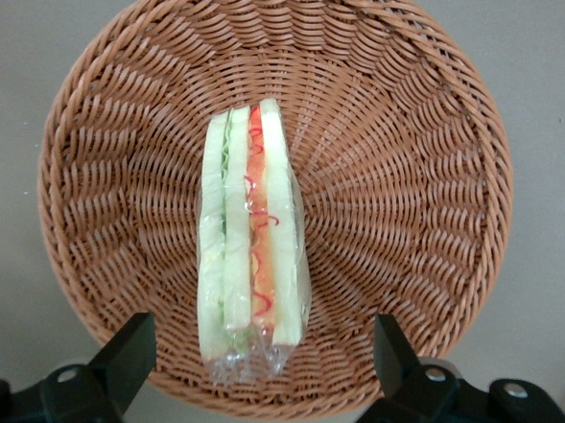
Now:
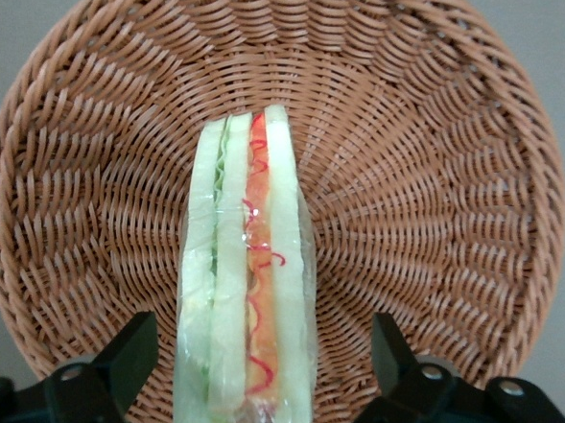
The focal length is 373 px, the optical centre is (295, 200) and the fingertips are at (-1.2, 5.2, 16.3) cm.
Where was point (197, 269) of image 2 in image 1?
[210, 230]
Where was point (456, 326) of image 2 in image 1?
[431, 279]
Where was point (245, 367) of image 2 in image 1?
[250, 298]
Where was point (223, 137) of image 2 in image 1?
[226, 127]
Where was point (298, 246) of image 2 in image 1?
[289, 209]
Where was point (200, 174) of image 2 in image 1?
[209, 158]
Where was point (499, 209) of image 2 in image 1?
[461, 177]
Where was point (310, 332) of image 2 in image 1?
[300, 275]
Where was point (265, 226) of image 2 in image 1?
[262, 196]
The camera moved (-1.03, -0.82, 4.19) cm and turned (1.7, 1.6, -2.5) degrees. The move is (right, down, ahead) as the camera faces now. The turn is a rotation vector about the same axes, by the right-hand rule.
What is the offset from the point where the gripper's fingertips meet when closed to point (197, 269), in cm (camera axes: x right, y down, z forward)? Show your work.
Match in image 1: (210, 230)
Lens distortion: small
Corrected for the turn = (210, 230) rotated by (-1.7, -1.6, 2.5) degrees = (197, 237)
Disparity in y = 237 − 269 = -32 px
Pixels from centre = 237 − 200 = 37 px
Depth = (focal length × move down − pixels from centre × move ahead) ÷ disparity = (373 × (-0.82) − 37 × 4.19) ÷ (-32) = (-305.86 − 155.03) ÷ (-32) = -460.89 ÷ (-32) = 14.4 cm
Right of the camera = (x − centre x) × depth ÷ focal length = (197 − 295) × 14.4 ÷ 373 = -3.8 cm
Down from the camera = (y − centre y) × depth ÷ focal length = (269 − 200) × 14.4 ÷ 373 = 2.7 cm
Offset = (right, down, depth) − fingertips = (-3.8, 2.7, 14.4) − (-1.2, 5.2, 16.3) = (-2.6, -2.5, -1.9) cm
Between the fingers? no
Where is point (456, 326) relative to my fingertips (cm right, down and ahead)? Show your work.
Match in image 1: (431, 279)
Lens distortion: small
Corrected for the turn = (431, 279) rotated by (-1.7, -1.6, 2.5) degrees = (416, 295)
Disparity in x = 416 − 456 = -40 px
Pixels from centre = 416 − 295 = 121 px
Depth = (focal length × move right − pixels from centre × move ahead) ÷ disparity = (373 × (-1.03) − 121 × 4.19) ÷ (-40) = (-384.19 − 506.99) ÷ (-40) = -891.18 ÷ (-40) = 22.3 cm
Right of the camera = (x − centre x) × depth ÷ focal length = (456 − 295) × 22.3 ÷ 373 = 9.6 cm
Down from the camera = (y − centre y) × depth ÷ focal length = (326 − 200) × 22.3 ÷ 373 = 7.5 cm
Offset = (right, down, depth) − fingertips = (9.6, 7.5, 22.3) − (-1.2, 5.2, 16.3) = (10.8, 2.3, 6.0) cm
Between the fingers? no
